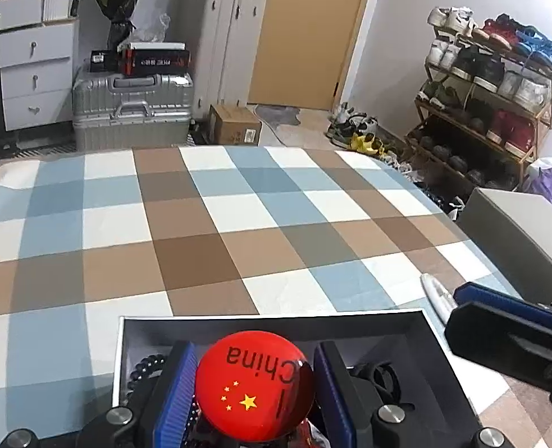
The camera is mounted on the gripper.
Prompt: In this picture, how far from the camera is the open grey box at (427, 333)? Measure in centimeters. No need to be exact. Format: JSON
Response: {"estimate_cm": 19}

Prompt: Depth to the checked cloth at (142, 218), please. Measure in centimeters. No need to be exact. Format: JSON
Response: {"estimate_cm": 32}

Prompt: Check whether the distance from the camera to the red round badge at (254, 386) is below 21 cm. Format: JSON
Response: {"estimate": true}

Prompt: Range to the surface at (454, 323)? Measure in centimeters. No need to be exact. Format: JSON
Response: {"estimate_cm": 10}

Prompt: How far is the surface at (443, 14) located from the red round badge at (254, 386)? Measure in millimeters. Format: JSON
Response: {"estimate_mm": 1826}

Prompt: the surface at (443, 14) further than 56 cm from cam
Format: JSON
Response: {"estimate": true}

